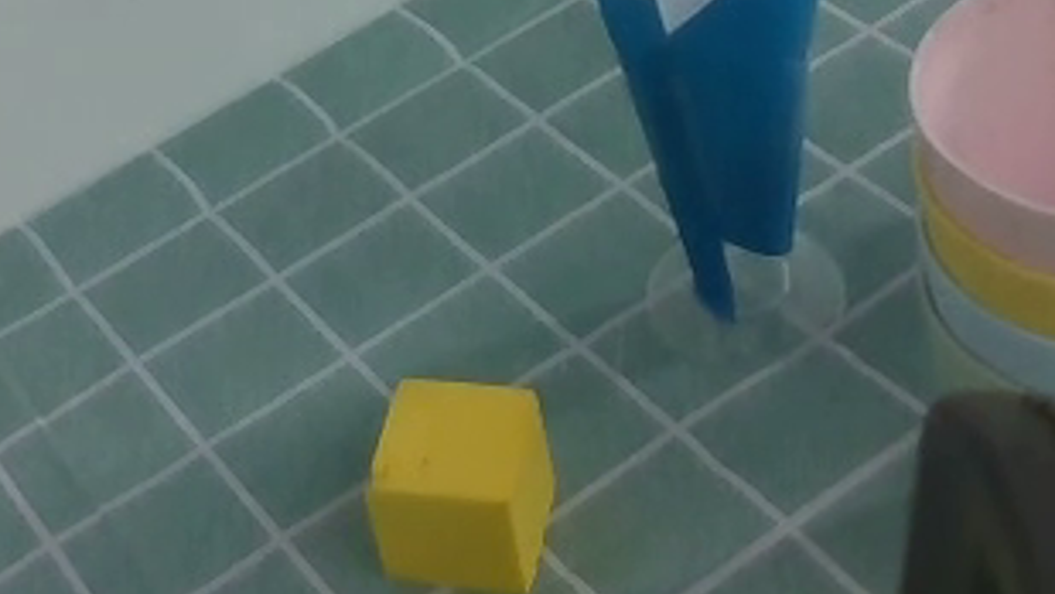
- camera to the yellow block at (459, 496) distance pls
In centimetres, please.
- 49.6 cm
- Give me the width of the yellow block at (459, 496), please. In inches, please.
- 1.8 in
